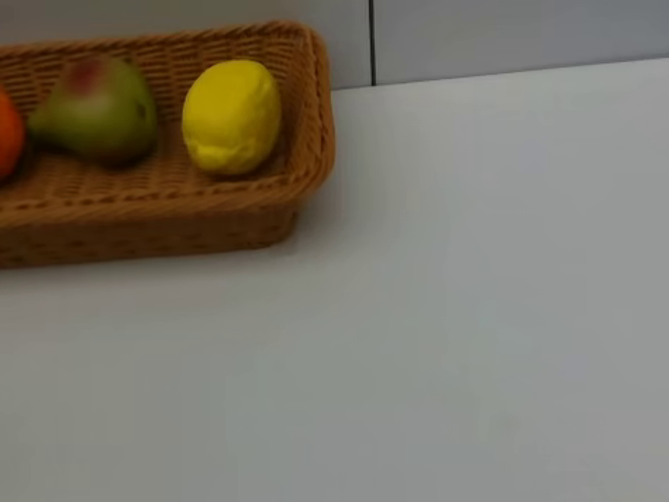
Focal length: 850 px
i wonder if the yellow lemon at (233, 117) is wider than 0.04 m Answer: Yes.
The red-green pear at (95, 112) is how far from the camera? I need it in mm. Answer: 557 mm.
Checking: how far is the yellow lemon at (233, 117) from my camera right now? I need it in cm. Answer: 54.2 cm.
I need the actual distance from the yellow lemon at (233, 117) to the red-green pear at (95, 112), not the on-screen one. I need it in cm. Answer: 9.3 cm.
